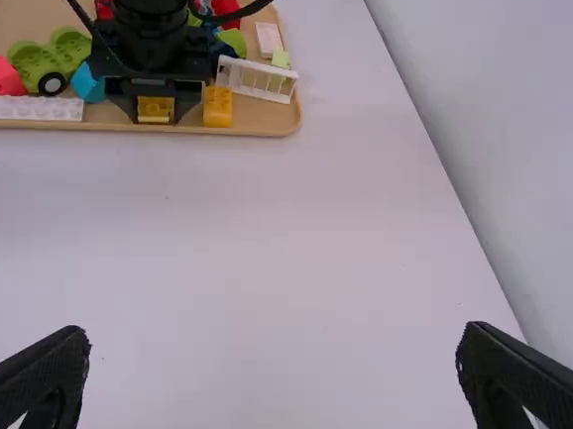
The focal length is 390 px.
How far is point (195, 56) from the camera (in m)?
0.354
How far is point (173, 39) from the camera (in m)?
0.317
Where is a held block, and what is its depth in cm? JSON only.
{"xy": [157, 110], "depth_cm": 41.3}
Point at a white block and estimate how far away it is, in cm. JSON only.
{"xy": [29, 108], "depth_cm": 39.4}
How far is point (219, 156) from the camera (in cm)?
43.3
